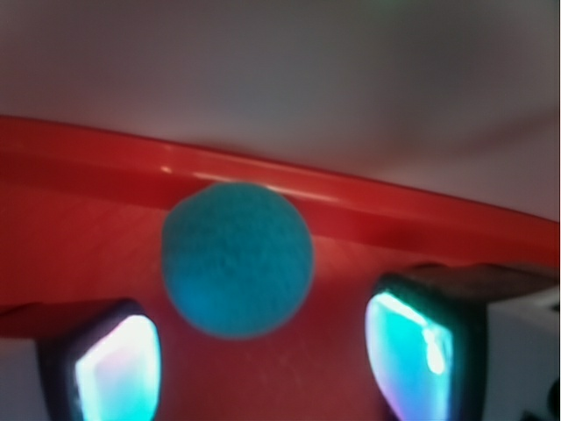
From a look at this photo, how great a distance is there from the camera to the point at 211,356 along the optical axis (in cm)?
9.8
